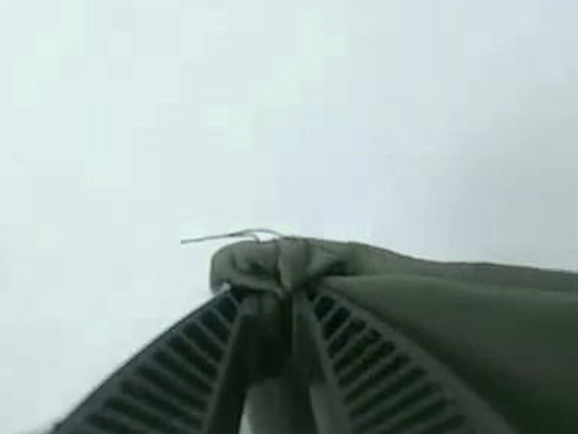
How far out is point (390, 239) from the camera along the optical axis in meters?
0.541

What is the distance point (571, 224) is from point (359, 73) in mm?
223

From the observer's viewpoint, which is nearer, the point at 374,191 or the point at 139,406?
the point at 139,406

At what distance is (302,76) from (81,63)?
0.147m

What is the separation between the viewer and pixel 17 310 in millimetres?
570

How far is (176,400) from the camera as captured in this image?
0.322 feet

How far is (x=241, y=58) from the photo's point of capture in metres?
0.450

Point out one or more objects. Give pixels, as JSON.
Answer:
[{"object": "shirt", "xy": [533, 372]}]

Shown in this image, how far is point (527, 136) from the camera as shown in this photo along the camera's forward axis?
490 mm

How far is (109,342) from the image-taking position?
59.5cm

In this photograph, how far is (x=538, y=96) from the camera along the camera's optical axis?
1.548 ft

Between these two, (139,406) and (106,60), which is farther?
(106,60)

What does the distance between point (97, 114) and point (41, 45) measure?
5.7 cm

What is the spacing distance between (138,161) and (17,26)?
0.119m

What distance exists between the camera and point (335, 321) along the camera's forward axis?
120 mm

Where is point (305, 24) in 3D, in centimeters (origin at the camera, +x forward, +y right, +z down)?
(43.8, 1.1, -12.7)

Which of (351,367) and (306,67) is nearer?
(351,367)

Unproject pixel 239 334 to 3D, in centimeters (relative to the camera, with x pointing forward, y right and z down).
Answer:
(11.6, -0.8, 2.0)
